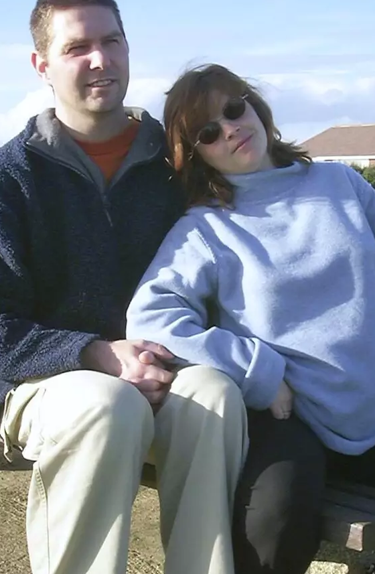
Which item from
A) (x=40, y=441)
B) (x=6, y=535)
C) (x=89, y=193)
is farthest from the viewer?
(x=6, y=535)

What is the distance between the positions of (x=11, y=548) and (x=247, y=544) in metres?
1.52

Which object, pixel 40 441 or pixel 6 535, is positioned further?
pixel 6 535

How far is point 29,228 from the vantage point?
3.05 meters

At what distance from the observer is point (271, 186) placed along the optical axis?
126 inches

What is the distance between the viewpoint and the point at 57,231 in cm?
309

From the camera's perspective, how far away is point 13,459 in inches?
134

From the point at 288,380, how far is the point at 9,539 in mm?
1546

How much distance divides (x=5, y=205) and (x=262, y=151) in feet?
2.48

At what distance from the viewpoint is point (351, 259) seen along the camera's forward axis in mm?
3030

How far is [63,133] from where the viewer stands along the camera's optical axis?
10.5ft

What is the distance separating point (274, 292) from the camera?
2.97 meters

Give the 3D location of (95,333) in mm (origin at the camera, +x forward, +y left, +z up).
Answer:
(3048, 254, -130)

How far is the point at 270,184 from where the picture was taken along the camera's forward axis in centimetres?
319

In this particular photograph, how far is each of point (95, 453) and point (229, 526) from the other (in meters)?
0.37

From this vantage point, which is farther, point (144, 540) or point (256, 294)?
point (144, 540)

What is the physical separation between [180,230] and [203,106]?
36cm

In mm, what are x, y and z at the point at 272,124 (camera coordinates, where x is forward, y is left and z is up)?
(3331, -256, 489)

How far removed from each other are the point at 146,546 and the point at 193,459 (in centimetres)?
149

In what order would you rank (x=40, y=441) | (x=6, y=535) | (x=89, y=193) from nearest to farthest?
(x=40, y=441), (x=89, y=193), (x=6, y=535)

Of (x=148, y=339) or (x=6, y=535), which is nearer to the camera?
(x=148, y=339)

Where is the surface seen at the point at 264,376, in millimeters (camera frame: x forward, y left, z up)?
(2811, -198, -230)

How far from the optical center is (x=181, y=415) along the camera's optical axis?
2642 millimetres
